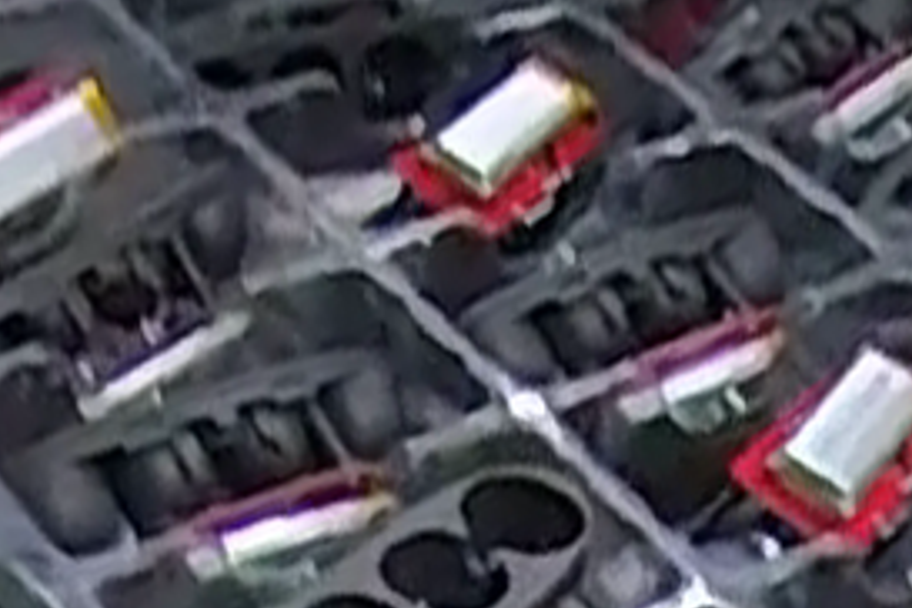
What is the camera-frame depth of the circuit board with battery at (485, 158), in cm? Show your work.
Edge pixels: (425, 210), (591, 91)
Physical span across the line of sight ≈ 3.2 cm
Apparent span = √((591 - 425)² + (210 - 91)²) = 204 px
Focal length ≈ 2420 px
Distance from the camera = focal length · physical span / apparent span = 2420 · 3.2 / 204 = 38.0 cm
